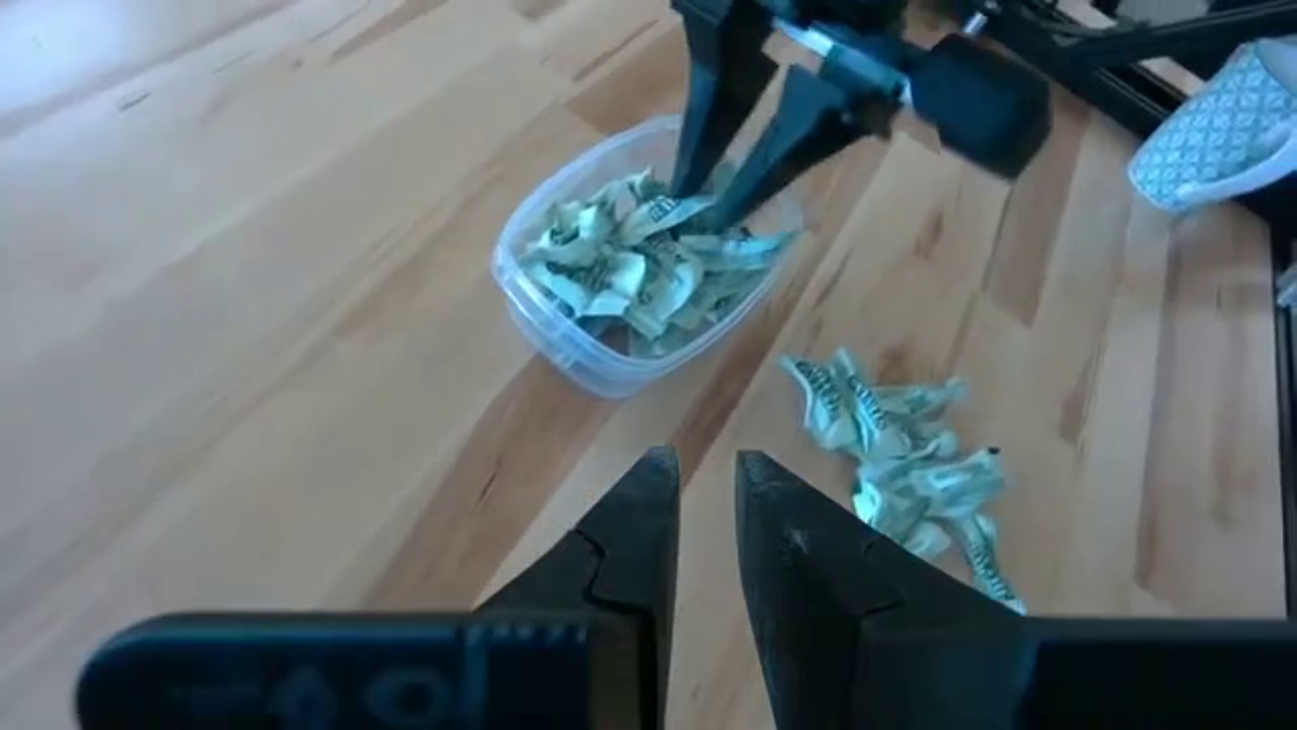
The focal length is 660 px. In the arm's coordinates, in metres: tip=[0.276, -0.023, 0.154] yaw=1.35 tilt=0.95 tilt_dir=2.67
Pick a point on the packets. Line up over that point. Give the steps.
Packets: pixel (714, 195)
Going straight down, the gripper lands at: (540, 646)
Offset right in the picture ≈ 0.049 m
Offset up in the picture ≈ 0.183 m
Picture right, in the arm's axes = (cos(yaw), sin(yaw)) = (cos(1.35), sin(1.35)) = (0.219, 0.976)
Picture up, in the arm's axes = (-sin(yaw), cos(yaw)) = (-0.976, 0.219)
Move = offset right * picture right + offset up * picture up = 0.049 * (0.219, 0.976) + 0.183 * (-0.976, 0.219) = (-0.168, 0.088) m
New position = tip + move = (0.276, -0.023) + (-0.168, 0.088) = (0.108, 0.065) m
Distance to move = sqrt((-0.168)^2 + 0.088^2) = 0.190 m
Lined up before moving (within 0.02 m)? 0.190 >= 0.02, so no
